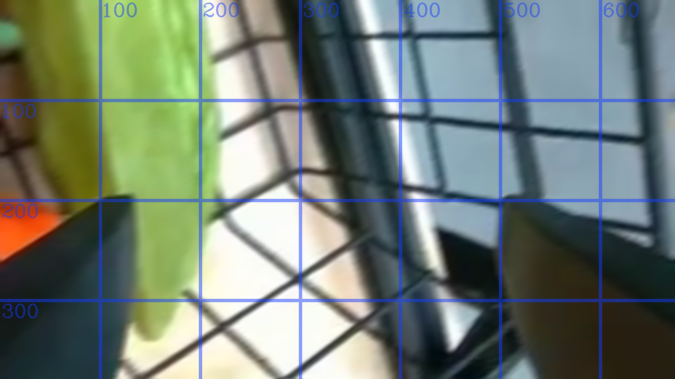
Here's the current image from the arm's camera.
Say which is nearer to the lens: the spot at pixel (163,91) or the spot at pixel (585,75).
the spot at pixel (163,91)

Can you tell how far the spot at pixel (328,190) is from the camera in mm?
280 millimeters

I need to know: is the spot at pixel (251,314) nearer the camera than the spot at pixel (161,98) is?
nope

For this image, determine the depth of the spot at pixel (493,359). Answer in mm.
330 millimeters

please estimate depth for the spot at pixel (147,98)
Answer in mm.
177 millimeters

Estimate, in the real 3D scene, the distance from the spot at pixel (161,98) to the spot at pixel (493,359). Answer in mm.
208 millimeters

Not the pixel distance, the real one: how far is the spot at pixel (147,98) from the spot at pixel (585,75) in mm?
1823 millimeters

